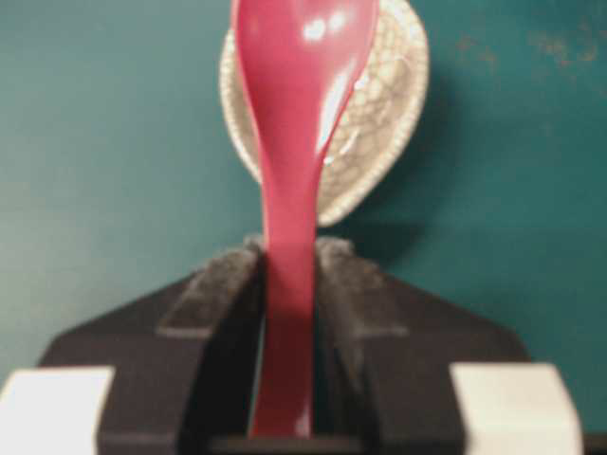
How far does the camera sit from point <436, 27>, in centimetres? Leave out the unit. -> 22.2
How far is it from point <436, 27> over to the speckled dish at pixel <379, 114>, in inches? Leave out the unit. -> 2.4
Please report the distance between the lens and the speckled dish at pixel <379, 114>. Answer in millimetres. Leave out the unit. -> 184
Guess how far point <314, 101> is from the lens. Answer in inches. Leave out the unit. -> 6.5
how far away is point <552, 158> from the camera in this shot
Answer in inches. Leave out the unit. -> 7.8
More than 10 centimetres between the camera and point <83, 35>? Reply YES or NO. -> YES
